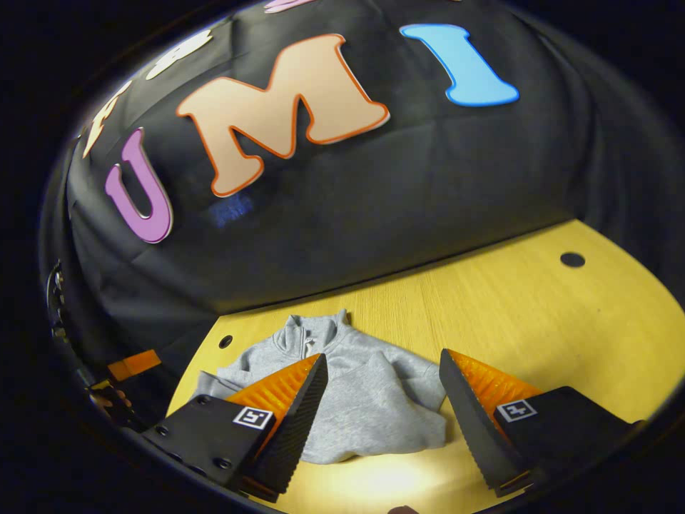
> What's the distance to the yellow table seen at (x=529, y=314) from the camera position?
About 26.4 cm.
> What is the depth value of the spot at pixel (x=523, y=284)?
Close to 32.2 cm.
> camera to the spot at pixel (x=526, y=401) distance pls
That's 5.0 cm.
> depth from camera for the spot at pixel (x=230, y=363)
About 47.4 cm.
